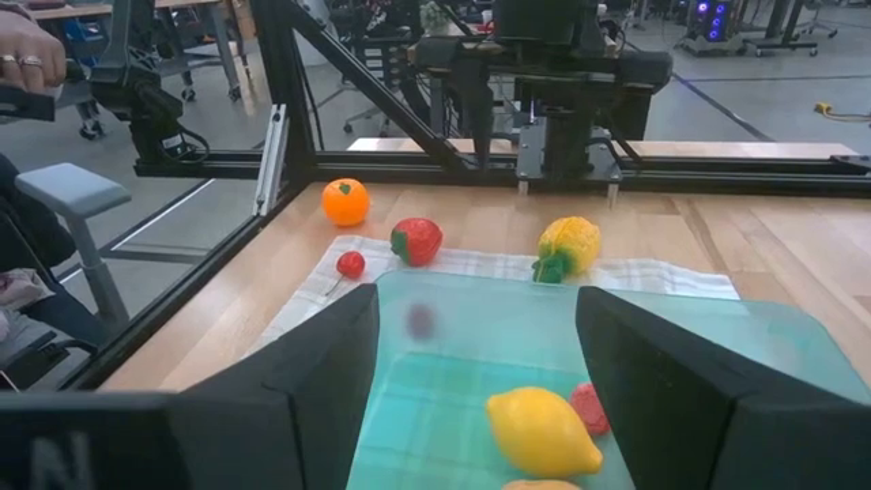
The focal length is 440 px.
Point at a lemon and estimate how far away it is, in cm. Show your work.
Location: (546, 444)
Opposite edges: (506, 457), (576, 415)
Size in pixels = √((576 − 506)² + (457 − 415)²) = 82 px
Real size ≈ 4.3 cm
Distance = focal length × real size ÷ size in pixels = 440 × 4.3 ÷ 82 = 23.1 cm
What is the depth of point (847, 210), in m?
0.469
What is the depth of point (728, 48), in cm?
505.3
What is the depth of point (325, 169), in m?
0.612
